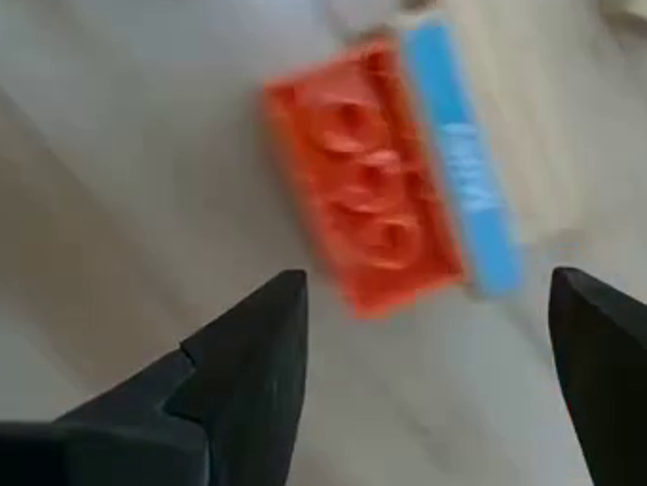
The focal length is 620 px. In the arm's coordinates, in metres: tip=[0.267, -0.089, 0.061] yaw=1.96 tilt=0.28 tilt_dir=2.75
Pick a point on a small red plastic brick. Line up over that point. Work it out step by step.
Small red plastic brick: pixel (365, 204)
Spot straight below the gripper: (373, 238)
Offset right in the image ≈ -0.002 m
Offset up in the image ≈ 0.008 m
Image right, in the arm's axes = (cos(yaw), sin(yaw)) = (cos(1.96), sin(1.96)) = (-0.379, 0.925)
Image up, in the arm's axes = (-sin(yaw), cos(yaw)) = (-0.925, -0.379)
Move = offset right · image right + offset up · image up = -0.002 · (-0.379, 0.925) + 0.008 · (-0.925, -0.379) = (-0.007, -0.005) m
Target = tip + move = (0.267, -0.089) + (-0.007, -0.005) = (0.260, -0.094) m
Length of the move = √((-0.007)² + (-0.005)²) = 0.009 m
Already lined up (within 0.02 m)? 0.009 < 0.02, so yes
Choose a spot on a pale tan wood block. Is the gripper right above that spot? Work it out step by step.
Pale tan wood block: pixel (518, 105)
Spot straight below the gripper: (373, 238)
Offset right in the image ≈ 0.046 m
Offset up in the image ≈ 0.032 m
Image right, in the arm's axes = (cos(yaw), sin(yaw)) = (cos(1.96), sin(1.96)) = (-0.379, 0.925)
Image up, in the arm's axes = (-sin(yaw), cos(yaw)) = (-0.925, -0.379)
Move = offset right · image right + offset up · image up = 0.046 · (-0.379, 0.925) + 0.032 · (-0.925, -0.379) = (-0.047, 0.030) m
Target = tip + move = (0.267, -0.089) + (-0.047, 0.030) = (0.220, -0.059) m
Length of the move = √((-0.047)² + 0.030²) = 0.056 m
Lined up (within 0.02 m)? 0.056 ≥ 0.02, so no
